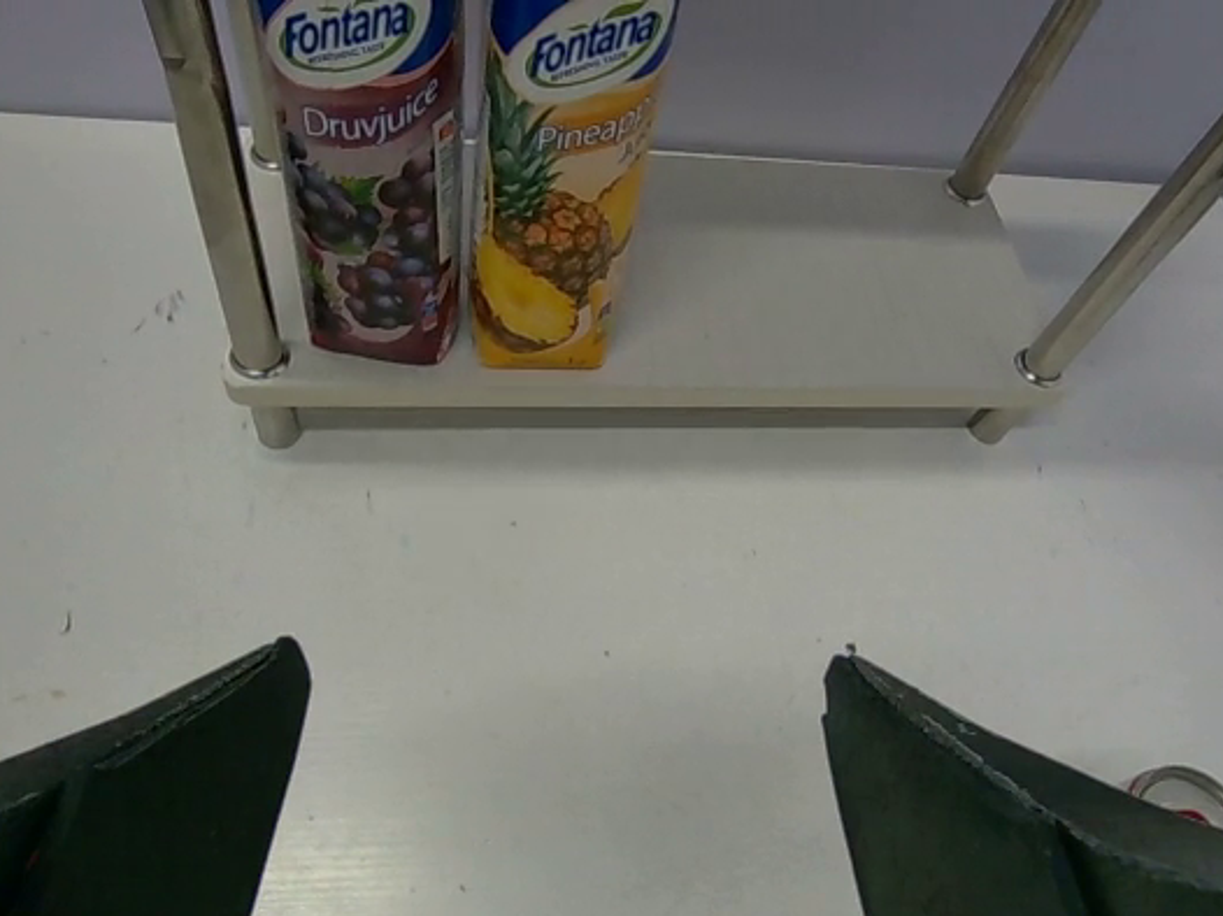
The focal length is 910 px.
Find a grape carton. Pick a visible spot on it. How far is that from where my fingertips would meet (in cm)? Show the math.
Where the fingertips would meet: at (562, 672), depth ≈ 14.9 cm
Grape carton: at (354, 175), depth ≈ 37.3 cm
Forward = object depth − fingertip depth = 37.3 − 14.9 = 22.4 cm
Right of the fingertips ≈ -9.5 cm
Down from the fingertips ≈ -17.8 cm
Distance = √(forward² + right² + down²) = √(22.4² + (-9.5)² + (-17.8)²) = 30.1 cm
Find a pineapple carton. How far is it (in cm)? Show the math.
Pixel: (561, 175)
Opposite edges: (483, 177), (641, 188)
Span in pixels = √((641 − 483)² + (188 − 177)²) = 158 px
True span ≈ 7.0 cm
Distance = focal length × true span ÷ span in pixels = 910 × 7.0 ÷ 158 = 40.3 cm
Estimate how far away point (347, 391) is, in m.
0.48
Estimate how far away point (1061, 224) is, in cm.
73.8
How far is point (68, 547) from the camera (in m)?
0.48
